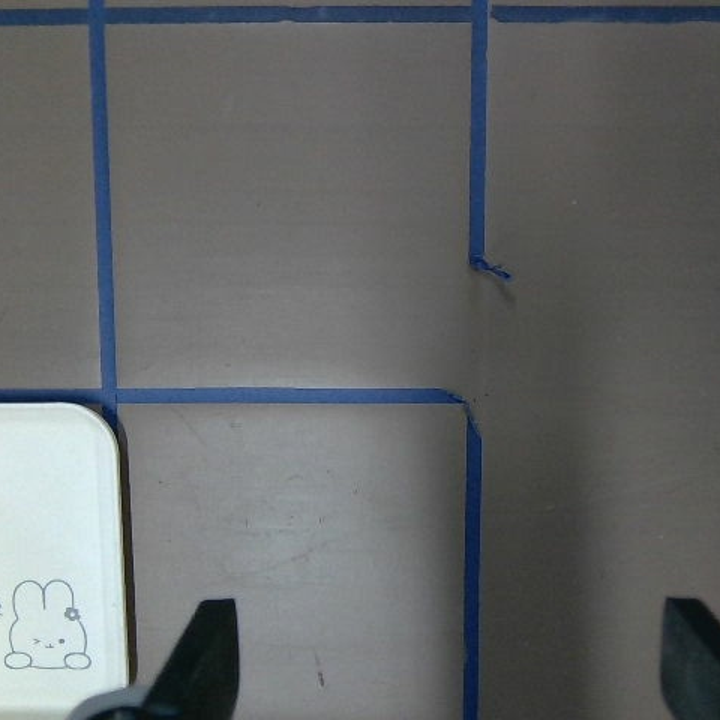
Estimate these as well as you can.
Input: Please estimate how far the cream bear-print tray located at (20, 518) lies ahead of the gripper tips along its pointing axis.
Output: 0.297 meters
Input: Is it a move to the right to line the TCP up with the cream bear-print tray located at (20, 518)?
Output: No
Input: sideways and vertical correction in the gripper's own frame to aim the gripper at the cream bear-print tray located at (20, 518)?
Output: Left by 0.268 meters, down by 0.078 meters
